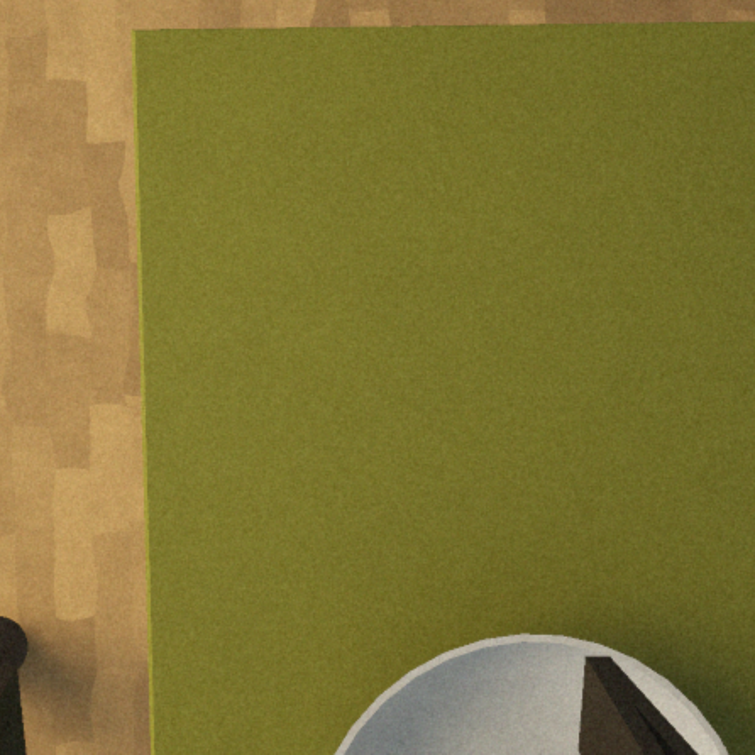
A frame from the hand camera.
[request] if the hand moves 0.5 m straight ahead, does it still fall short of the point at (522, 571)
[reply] nope
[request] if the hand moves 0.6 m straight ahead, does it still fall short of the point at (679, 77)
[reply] nope
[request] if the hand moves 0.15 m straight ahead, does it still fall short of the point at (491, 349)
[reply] yep
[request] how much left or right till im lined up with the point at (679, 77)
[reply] right by 17.6 cm
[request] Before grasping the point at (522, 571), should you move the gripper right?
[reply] yep
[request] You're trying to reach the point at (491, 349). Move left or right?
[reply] right
